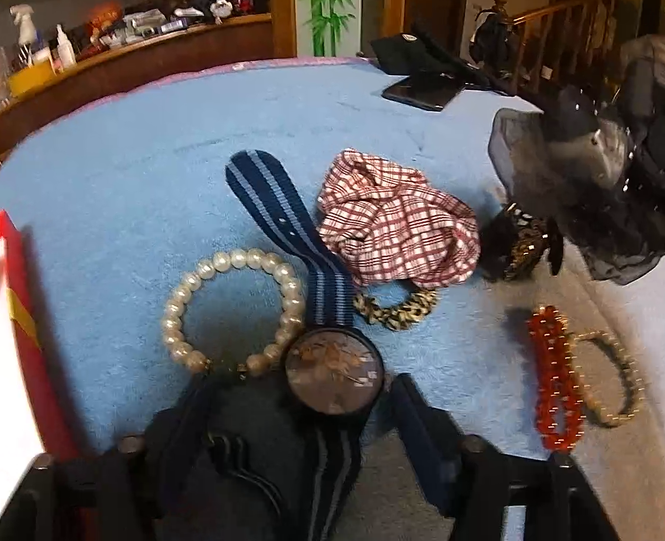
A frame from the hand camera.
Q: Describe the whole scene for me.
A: A robot gripper's dark jaws reach in over a table with a blue covering, where a watch, beaded bracelets and hair accessories are laid out. A dark phone-like object lies near the far edge of the table. In the background there is a wooden counter with bottles and small items on it, and a wooden railing to the right.
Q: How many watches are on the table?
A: One watch.
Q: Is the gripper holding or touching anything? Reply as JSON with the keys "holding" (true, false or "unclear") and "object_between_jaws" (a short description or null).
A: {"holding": "unclear", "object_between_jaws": "watch with a dark blue striped strap"}
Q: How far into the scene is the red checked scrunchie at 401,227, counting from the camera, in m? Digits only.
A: 0.127
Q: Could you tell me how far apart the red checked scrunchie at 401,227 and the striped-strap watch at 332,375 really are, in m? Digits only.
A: 0.063
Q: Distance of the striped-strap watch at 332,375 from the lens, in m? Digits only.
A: 0.108
